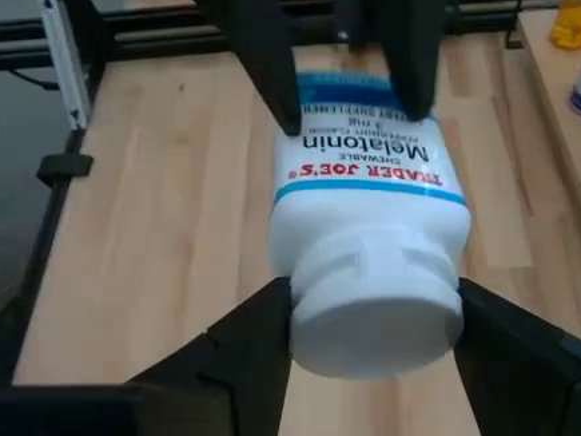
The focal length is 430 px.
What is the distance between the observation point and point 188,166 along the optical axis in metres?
0.485

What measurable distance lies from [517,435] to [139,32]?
0.629 meters

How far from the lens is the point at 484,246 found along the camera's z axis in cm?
38.7

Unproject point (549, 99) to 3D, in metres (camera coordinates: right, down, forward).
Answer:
(0.255, -0.116, 0.400)

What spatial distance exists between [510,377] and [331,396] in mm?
304

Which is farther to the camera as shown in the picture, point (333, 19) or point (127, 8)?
point (127, 8)

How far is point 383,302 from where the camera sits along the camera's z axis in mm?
81

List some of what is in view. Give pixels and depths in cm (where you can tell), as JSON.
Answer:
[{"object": "white cap", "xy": [379, 304], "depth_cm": 8.1}, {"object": "blue band", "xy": [370, 186]}]

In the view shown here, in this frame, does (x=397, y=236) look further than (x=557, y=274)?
No

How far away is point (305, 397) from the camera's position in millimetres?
355

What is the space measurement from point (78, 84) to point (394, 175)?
530 millimetres

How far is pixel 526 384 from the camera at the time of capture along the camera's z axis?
0.067m

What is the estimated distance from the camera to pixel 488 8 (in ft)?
1.684

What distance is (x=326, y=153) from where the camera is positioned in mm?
101

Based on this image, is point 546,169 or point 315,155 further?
point 546,169

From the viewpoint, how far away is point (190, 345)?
0.072 m

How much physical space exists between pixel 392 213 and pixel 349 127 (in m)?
0.028

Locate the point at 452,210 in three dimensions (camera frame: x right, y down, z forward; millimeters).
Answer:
(37, -2, 95)
